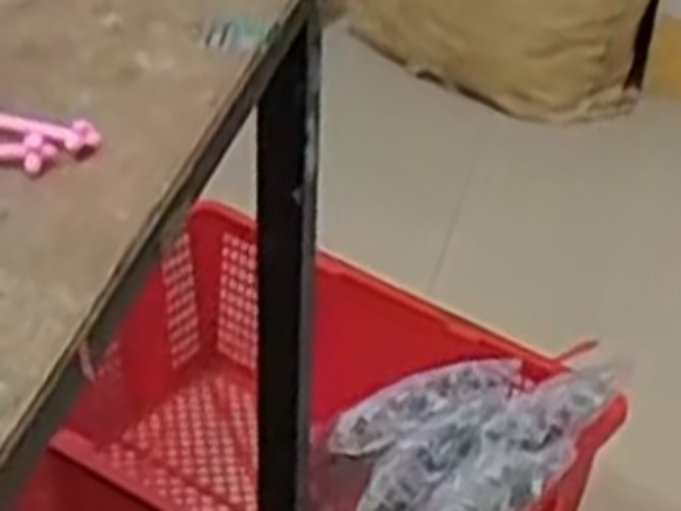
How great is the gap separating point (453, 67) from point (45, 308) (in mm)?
1807

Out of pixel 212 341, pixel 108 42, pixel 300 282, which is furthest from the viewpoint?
pixel 212 341

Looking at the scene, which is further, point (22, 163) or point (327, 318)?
point (327, 318)

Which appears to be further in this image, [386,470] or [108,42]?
[386,470]

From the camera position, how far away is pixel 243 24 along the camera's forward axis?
683 mm

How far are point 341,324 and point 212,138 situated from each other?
0.850 meters

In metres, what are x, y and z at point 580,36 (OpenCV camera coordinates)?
(0.359, -0.328, 2.249)

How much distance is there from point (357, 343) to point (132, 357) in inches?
9.35

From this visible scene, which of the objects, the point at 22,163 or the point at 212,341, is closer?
the point at 22,163

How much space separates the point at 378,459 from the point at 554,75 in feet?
4.071

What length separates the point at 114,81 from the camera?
63.0cm

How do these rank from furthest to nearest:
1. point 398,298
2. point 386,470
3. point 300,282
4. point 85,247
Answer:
1. point 398,298
2. point 386,470
3. point 300,282
4. point 85,247

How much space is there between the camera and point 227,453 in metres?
1.551

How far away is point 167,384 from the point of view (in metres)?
1.590

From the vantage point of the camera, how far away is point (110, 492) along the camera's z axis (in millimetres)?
1267

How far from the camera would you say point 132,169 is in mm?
577

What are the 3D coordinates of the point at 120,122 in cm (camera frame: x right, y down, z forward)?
(-8.7, -5.3, 60.4)

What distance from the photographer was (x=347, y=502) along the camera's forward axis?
3.761ft

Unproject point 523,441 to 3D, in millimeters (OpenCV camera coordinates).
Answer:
(146, 148, 1183)

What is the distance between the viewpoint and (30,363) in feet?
1.560

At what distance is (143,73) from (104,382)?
0.912 meters

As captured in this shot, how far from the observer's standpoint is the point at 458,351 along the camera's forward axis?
1.423 m

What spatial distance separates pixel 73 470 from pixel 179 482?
0.841 ft
